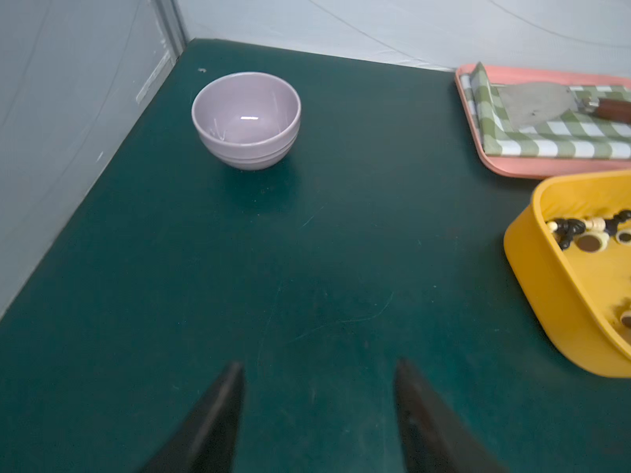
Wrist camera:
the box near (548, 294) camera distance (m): 0.220
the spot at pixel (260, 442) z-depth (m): 0.198
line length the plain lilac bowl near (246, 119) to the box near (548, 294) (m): 0.359
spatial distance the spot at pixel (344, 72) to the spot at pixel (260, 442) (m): 0.469
